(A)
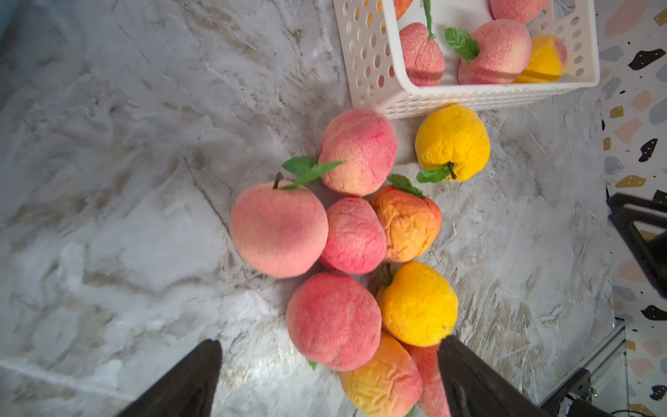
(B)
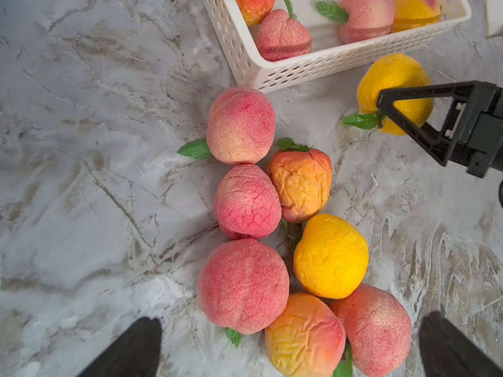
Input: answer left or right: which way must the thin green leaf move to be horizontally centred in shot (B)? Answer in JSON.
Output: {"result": "left"}
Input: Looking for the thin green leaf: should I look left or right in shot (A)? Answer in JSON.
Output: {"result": "right"}
